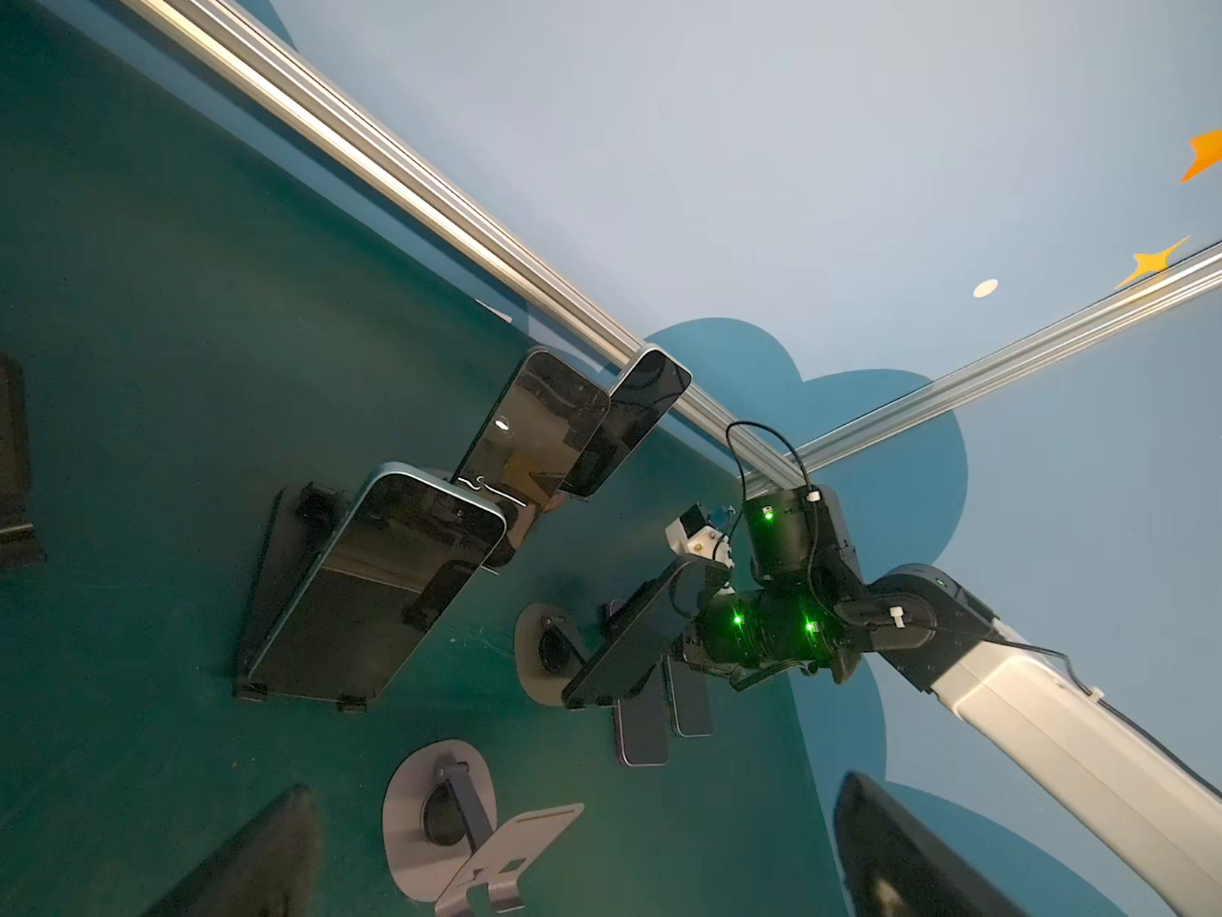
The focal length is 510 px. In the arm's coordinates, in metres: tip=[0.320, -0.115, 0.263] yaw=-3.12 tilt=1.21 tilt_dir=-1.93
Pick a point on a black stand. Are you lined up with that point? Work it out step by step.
Black stand: at (280, 573)
Spot straight below the gripper: (190, 851)
Offset right in the image ≈ -0.001 m
Offset up in the image ≈ 0.131 m
Image right, in the arm's axes = (cos(yaw), sin(yaw)) = (cos(-3.12), sin(-3.12)) = (-1.000, -0.022)
Image up, in the arm's axes = (-sin(yaw), cos(yaw)) = (0.022, -1.000)
Move = offset right · image right + offset up · image up = -0.001 · (-1.000, -0.022) + 0.131 · (0.022, -1.000) = (0.004, -0.131) m
Target = tip + move = (0.320, -0.115) + (0.004, -0.131) = (0.324, -0.246) m
Length of the move = √(0.004² + (-0.131)²) = 0.131 m
Lined up (within 0.02 m)? 0.131 ≥ 0.02, so no
